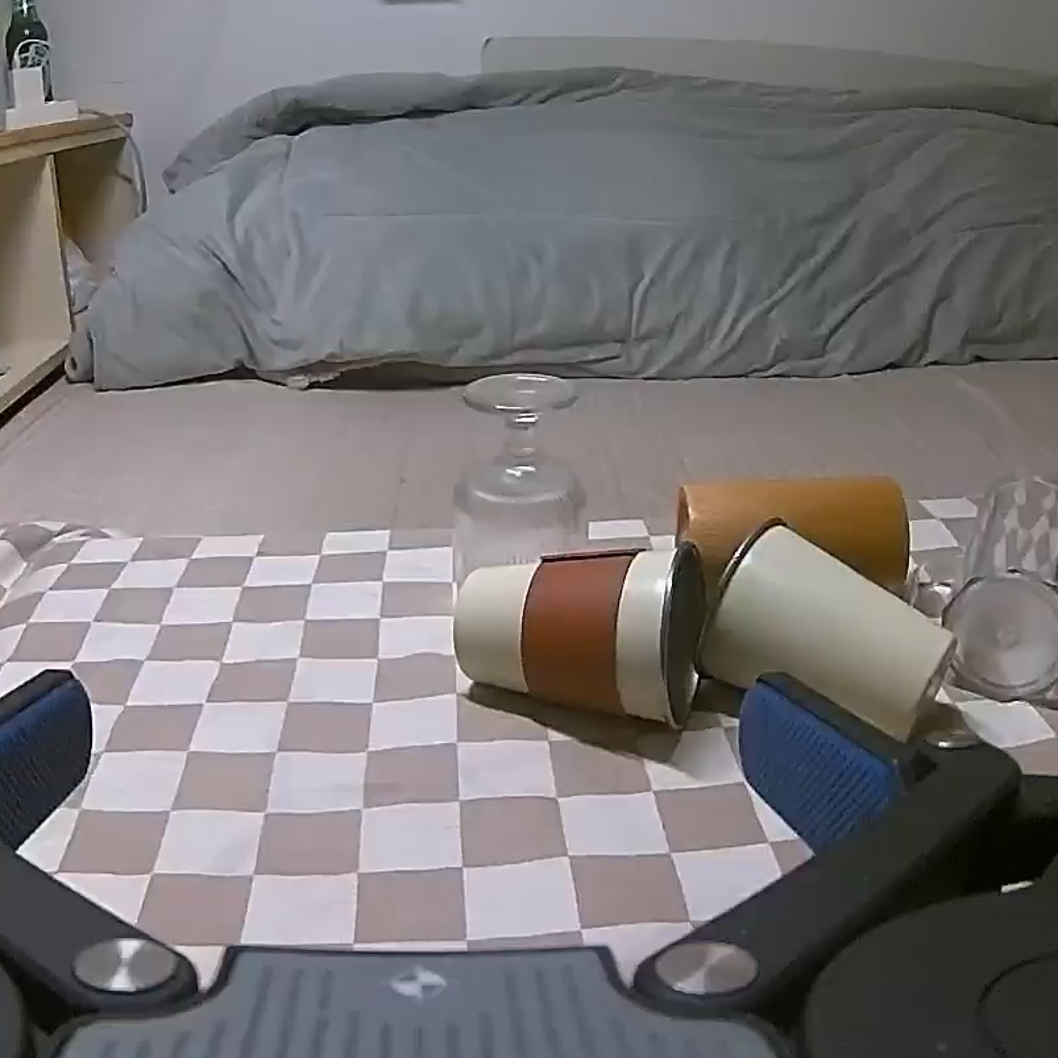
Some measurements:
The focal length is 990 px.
- Which way should the checkered cloth seen at (303,776) slide to reach the nearer side edge of the photo, right or left?
= left
- With the camera looking straight north, which compass direction, east or west, leads from the cream-and-brown cup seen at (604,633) toward the bottle seen at (25,33)?
= west
- If you cropped inward from the right edge of this photo, which would be cut off first, the bottle seen at (25,33) or the cream-and-brown cup?
= the cream-and-brown cup
- If you moved straight from the lens to each object at the same pace, which trip, to the cream-and-brown cup or the bottle seen at (25,33), would be quicker?
= the cream-and-brown cup
- For a time-of-flight sensor at the lens, would the cream-and-brown cup or the bottle seen at (25,33) return its echo earlier? Answer the cream-and-brown cup or the bottle seen at (25,33).
= the cream-and-brown cup
- From the middle of the image, which direction, right or left, should a sideways sweep go so that it meets the checkered cloth seen at (303,776) on its way to the border?
= left
